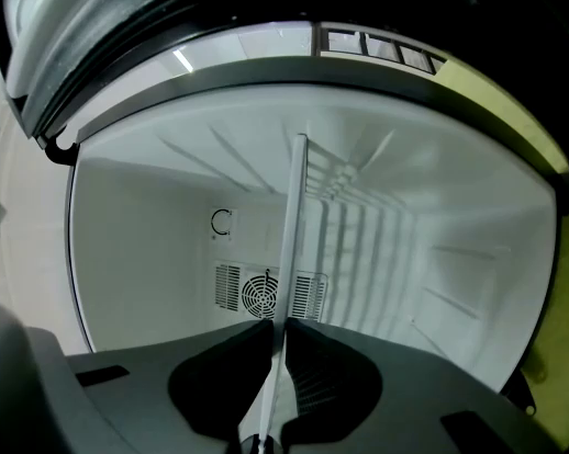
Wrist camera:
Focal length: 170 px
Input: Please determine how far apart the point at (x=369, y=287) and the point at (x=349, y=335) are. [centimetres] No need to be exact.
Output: ~21 centimeters.
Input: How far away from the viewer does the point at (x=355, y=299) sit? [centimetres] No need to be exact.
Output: ~25 centimeters.
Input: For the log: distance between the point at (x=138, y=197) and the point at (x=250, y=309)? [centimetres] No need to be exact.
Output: ~24 centimeters.
